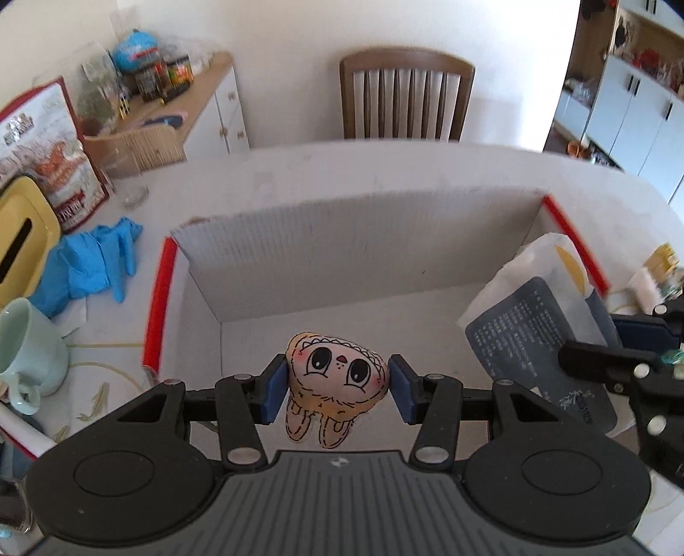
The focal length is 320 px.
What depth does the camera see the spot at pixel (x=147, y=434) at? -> around 5.8 centimeters
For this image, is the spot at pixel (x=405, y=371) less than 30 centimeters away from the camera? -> yes
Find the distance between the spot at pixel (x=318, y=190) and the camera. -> around 37.8 centimeters
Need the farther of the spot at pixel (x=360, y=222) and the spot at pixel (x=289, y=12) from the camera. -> the spot at pixel (x=289, y=12)
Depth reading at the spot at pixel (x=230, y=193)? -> around 38.4 centimeters
